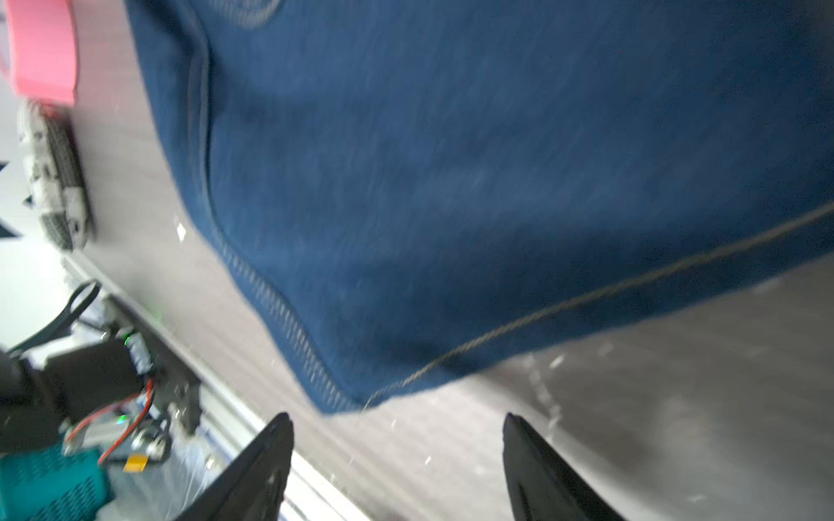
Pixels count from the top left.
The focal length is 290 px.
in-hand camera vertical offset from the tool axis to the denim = Up by 7 cm.
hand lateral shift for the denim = Right by 2 cm.
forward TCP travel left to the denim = 4 cm.
